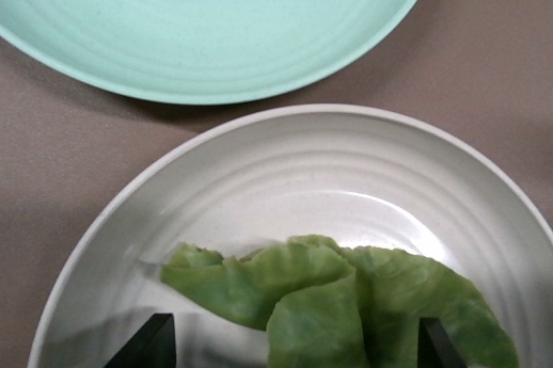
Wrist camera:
### Find the gripper displacement, left-right and up-down in the camera view, that aligns it with the pale mint-green plate @ (x=212, y=6). I need it in metres.
0.034 m left / 0.131 m up.

### what correction lines the end effector up with the beige plate @ (x=331, y=160)? horizontal and vertical
I need it in metres.
0.013 m right / 0.070 m up.

### Estimate the distance between the fingertips and the wrinkled green lettuce @ (x=348, y=319). I need it in metres.
0.033 m.

### How far forward of the tool tip is the pale mint-green plate @ (x=212, y=6), along the tool axis? I need it in metres.
0.011 m.

